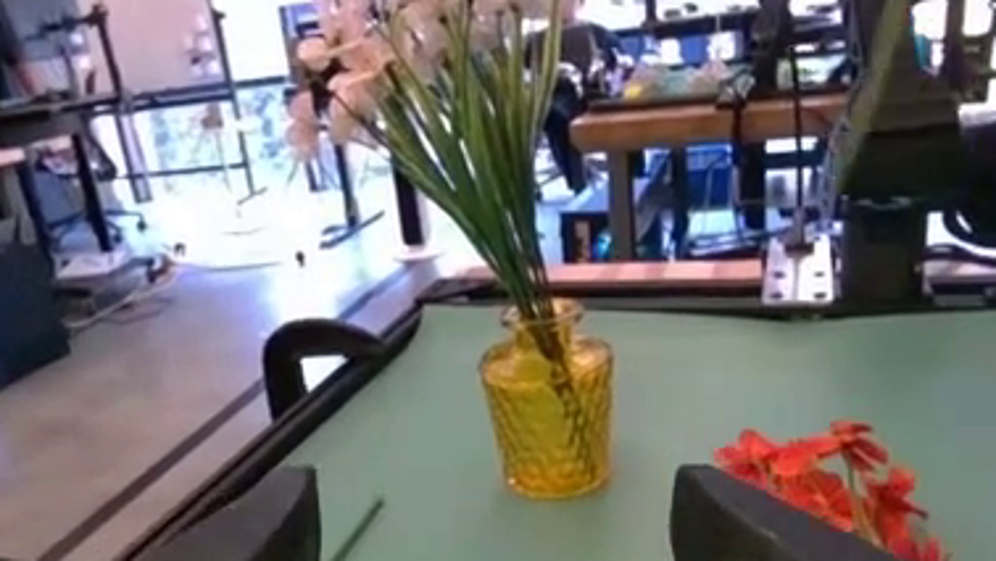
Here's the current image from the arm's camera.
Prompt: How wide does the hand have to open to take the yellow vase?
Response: 0.067m

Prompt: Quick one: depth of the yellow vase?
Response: 0.456m

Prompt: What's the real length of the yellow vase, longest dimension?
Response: 0.098m

